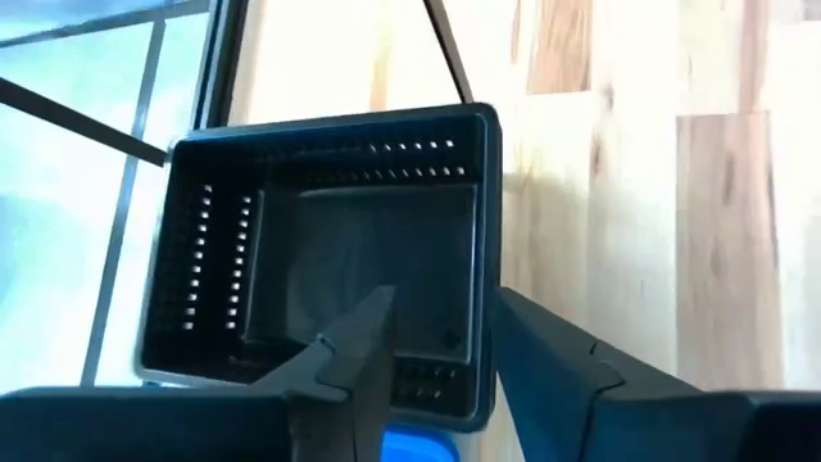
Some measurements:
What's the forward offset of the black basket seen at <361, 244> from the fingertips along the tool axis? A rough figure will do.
13 centimeters

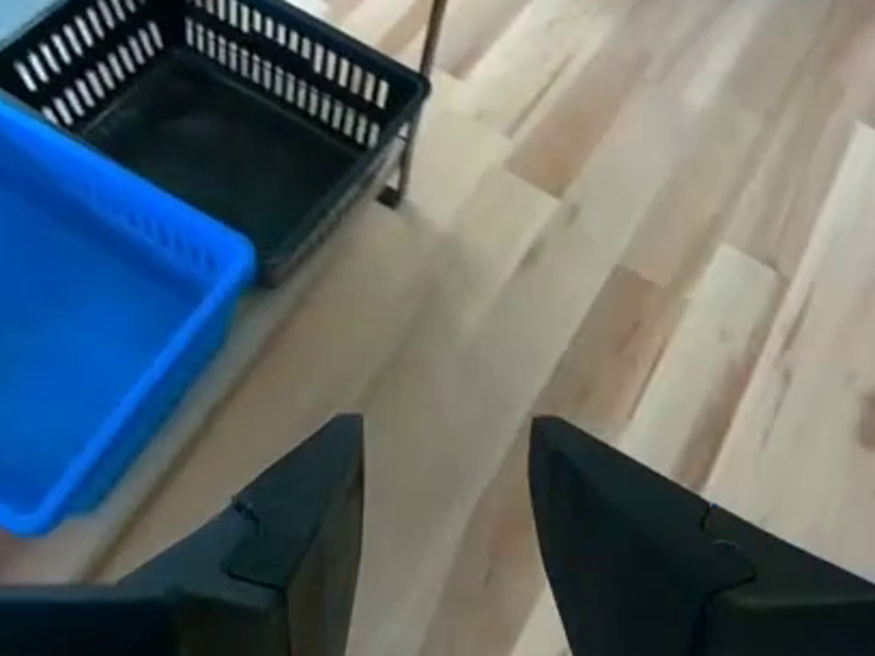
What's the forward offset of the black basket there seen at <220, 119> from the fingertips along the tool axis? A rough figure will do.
27 centimeters

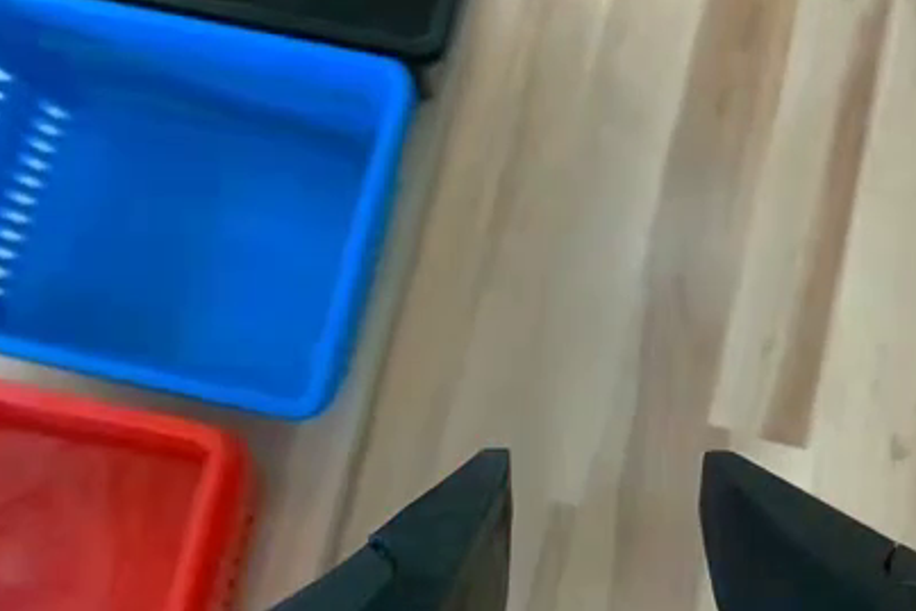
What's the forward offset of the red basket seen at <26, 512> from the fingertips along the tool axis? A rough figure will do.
15 centimeters

